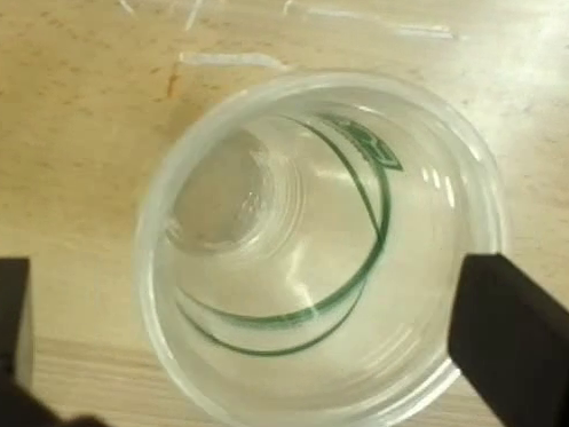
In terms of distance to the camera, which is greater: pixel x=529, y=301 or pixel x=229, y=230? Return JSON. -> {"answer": "pixel x=229, y=230"}
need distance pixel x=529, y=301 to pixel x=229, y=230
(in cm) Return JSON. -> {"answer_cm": 17.7}
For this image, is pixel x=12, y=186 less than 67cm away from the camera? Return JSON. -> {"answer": true}
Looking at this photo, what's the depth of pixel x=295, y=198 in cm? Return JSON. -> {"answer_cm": 31.9}
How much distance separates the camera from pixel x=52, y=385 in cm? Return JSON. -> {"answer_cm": 31.6}
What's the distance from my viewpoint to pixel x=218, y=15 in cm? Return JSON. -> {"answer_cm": 31.6}
